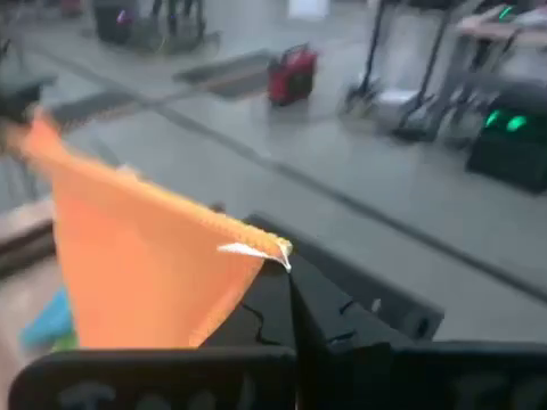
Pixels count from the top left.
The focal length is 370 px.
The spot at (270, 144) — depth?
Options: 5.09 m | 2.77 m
2.77 m
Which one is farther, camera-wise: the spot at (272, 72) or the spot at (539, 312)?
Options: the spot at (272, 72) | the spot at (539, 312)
the spot at (272, 72)
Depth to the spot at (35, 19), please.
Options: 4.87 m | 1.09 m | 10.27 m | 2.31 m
4.87 m
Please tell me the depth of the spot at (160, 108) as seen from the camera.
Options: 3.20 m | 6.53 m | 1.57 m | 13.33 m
3.20 m
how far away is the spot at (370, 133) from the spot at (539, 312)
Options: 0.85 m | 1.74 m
1.74 m
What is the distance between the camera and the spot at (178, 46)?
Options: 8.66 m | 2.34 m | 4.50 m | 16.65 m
4.50 m
